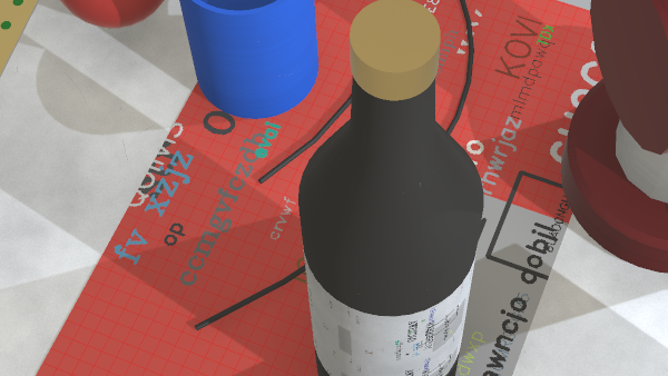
<question>The bottle at x=390, y=227 nearer to the lens than the mug at x=255, y=42?</question>
<answer>yep</answer>
<question>The spot at pixel x=352, y=227 nearer to the lens than the spot at pixel x=398, y=367?</question>
<answer>yep</answer>
<question>The spot at pixel x=586, y=274 nearer to the lens than the spot at pixel x=411, y=144?</question>
<answer>nope</answer>
<question>Estimate the camera's range to the spot at pixel x=165, y=108. Report lengths in inches. Leave out the unit.</question>
<answer>30.2</answer>
<question>Depth of the spot at pixel x=343, y=25 from the viewer (inches)? Leave out the unit.</question>
<answer>31.1</answer>
